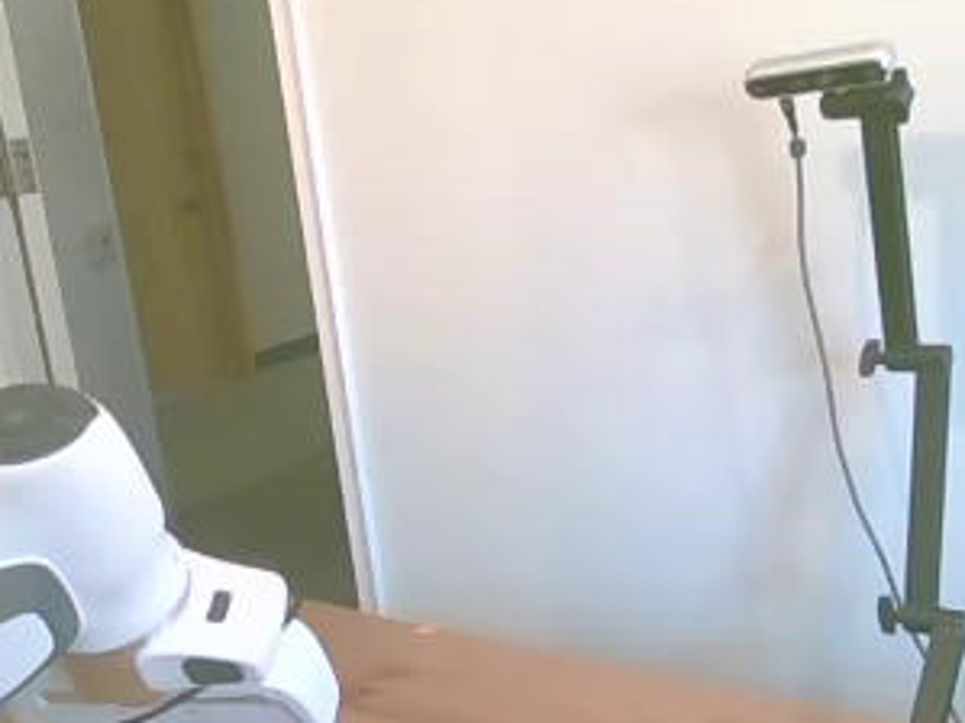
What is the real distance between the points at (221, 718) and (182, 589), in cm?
10.0
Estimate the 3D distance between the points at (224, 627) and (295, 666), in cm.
4.8
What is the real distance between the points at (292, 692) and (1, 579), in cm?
18.0
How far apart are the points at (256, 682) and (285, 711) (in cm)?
4.0
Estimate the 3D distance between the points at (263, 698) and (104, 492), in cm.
17.6
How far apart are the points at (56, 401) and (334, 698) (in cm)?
24.6
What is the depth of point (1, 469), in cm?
58.6
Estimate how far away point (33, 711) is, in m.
0.760
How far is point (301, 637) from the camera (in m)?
0.720
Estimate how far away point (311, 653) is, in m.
0.722
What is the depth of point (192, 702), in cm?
73.3
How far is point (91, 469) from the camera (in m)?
0.605
